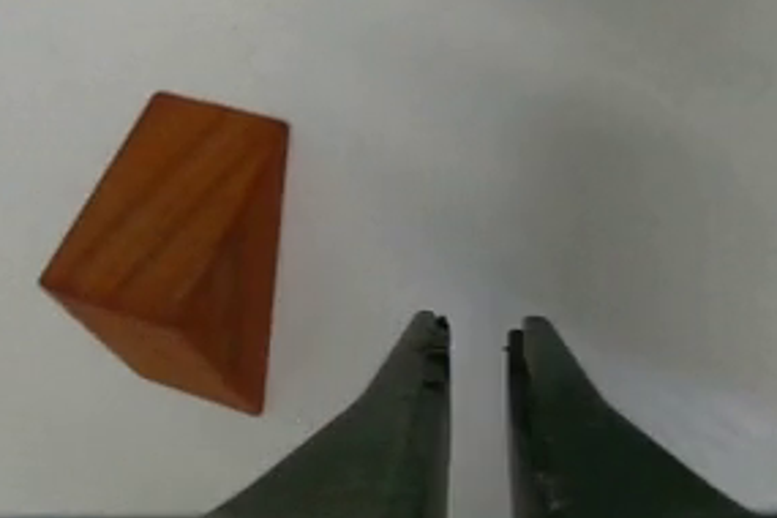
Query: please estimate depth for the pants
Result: not in the image
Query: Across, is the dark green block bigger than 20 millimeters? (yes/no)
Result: not visible
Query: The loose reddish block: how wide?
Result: roughly 34 millimeters
